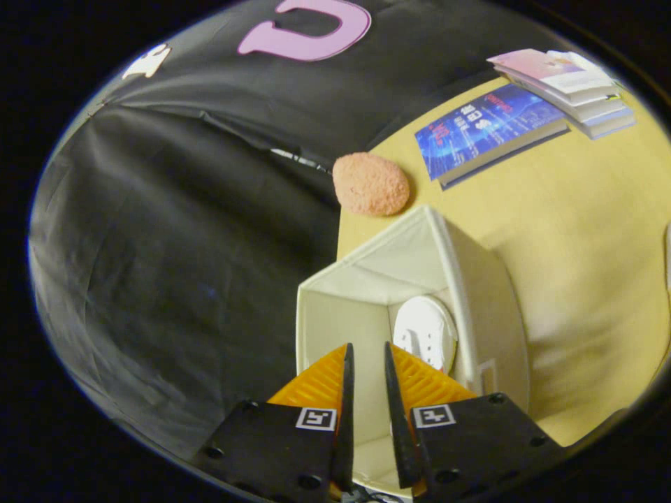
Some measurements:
- range to the storage box at pixel (491, 307): 13cm
- range to the orange sponge at pixel (370, 183): 40cm
- range to point (214, 150): 61cm
- range to point (438, 188): 37cm
- range to point (535, 177): 21cm
- range to point (284, 143): 73cm
- dist point (276, 310) to the orange sponge at pixel (370, 183): 43cm
- spatial distance the storage box at pixel (491, 307) to point (284, 143): 83cm
